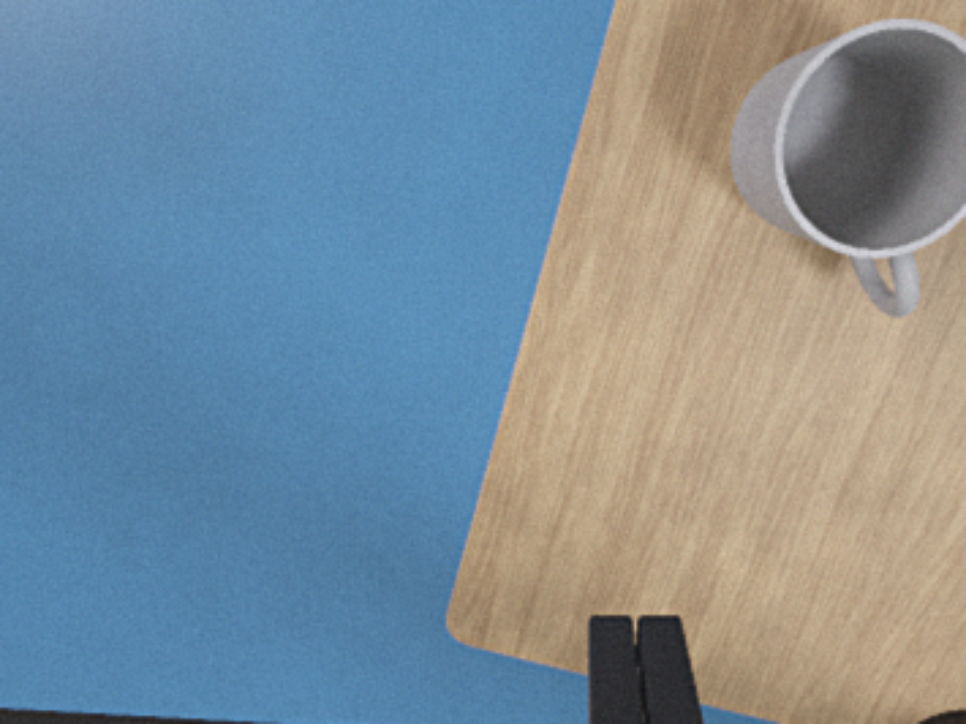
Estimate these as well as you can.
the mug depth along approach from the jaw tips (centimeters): 28.8
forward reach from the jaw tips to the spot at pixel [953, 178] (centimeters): 22.2
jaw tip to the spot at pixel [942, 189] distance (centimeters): 27.6
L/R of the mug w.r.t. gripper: right
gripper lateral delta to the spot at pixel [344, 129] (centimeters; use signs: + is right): -12.5
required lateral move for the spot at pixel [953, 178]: right
